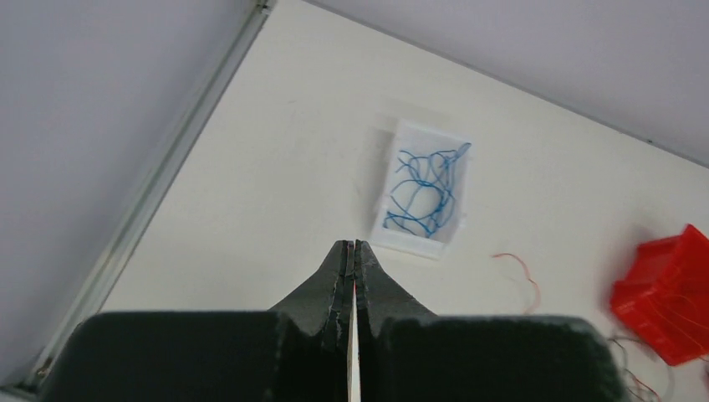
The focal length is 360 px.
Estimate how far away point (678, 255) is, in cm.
53.4
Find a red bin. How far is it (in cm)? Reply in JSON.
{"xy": [660, 295], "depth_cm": 56.7}
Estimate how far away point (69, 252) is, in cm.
45.2
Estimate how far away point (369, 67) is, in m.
0.653
